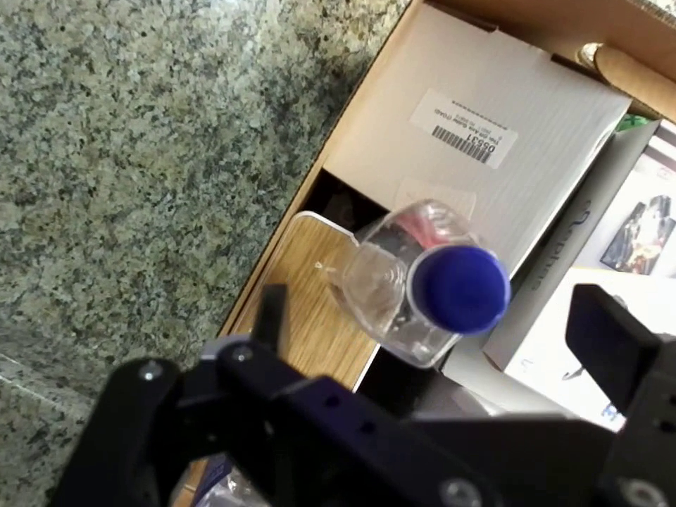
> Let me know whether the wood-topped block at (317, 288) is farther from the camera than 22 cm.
yes
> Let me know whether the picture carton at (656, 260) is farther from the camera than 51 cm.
no
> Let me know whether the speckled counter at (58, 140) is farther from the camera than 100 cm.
no
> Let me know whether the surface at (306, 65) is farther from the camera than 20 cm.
yes
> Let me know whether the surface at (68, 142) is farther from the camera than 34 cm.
yes
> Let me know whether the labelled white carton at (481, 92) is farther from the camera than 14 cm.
yes
